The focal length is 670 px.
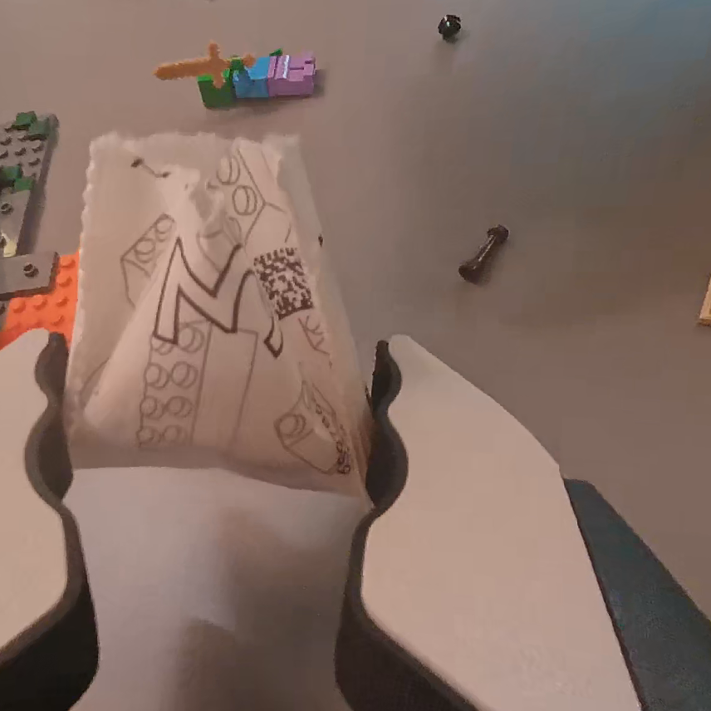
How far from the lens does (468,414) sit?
10.7 centimetres

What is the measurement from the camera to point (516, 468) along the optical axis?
0.317 feet

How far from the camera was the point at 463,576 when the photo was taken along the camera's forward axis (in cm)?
7.9

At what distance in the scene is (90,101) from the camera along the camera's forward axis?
0.27 meters

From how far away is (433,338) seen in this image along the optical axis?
0.19 m

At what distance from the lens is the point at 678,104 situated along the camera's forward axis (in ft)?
0.75

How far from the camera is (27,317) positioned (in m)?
0.21

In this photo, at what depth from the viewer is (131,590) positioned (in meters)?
0.16
